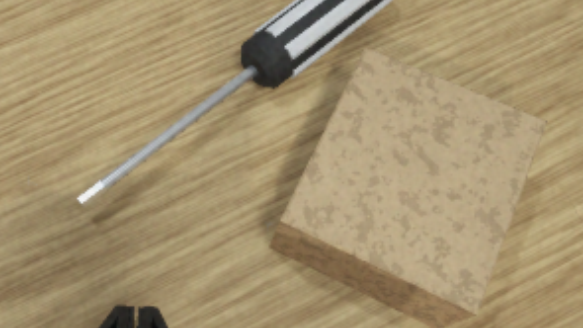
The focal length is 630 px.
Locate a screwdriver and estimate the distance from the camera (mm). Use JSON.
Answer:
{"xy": [285, 46], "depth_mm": 228}

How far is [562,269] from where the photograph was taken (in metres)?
0.232

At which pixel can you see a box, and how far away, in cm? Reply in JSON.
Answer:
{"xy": [412, 190], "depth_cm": 20.0}

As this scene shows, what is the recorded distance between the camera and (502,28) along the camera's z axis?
0.880ft

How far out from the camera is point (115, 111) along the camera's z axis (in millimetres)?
231

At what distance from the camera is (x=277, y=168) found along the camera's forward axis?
23.2 cm

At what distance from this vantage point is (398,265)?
19.0cm

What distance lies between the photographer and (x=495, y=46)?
0.868ft
